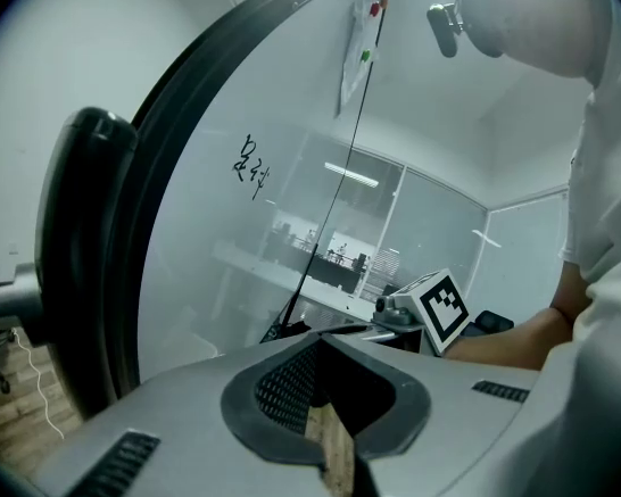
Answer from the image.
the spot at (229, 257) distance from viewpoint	13 centimetres.
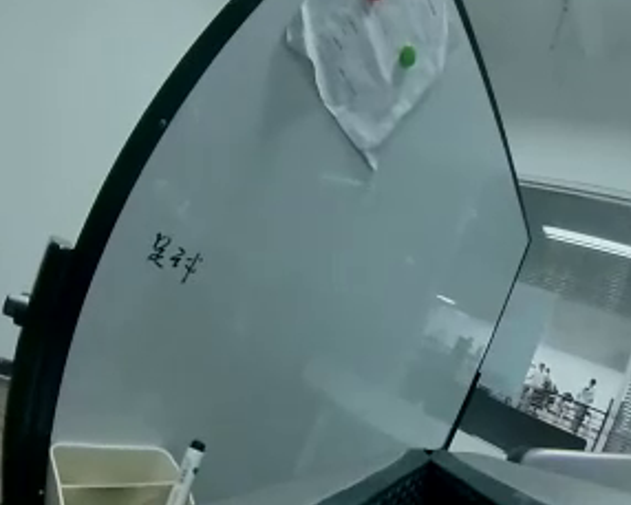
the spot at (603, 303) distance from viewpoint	130 centimetres.
